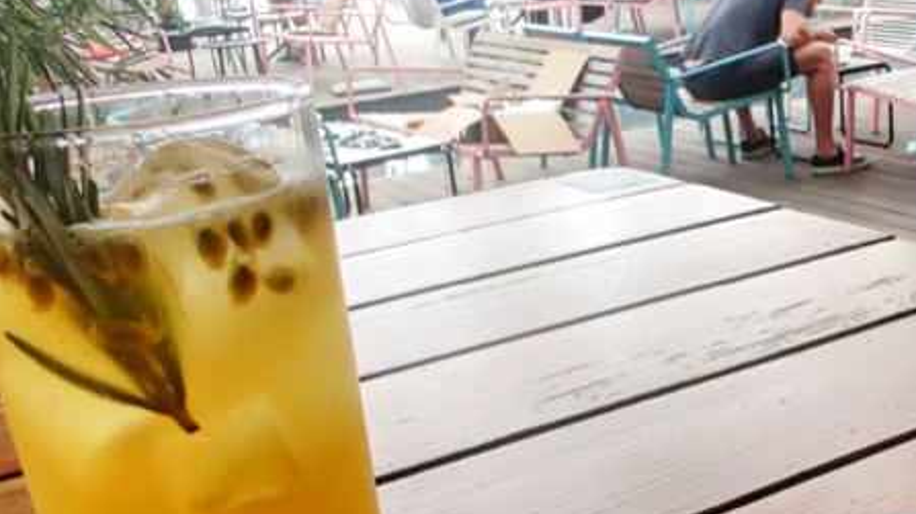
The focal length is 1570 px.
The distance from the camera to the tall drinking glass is 0.32 m.
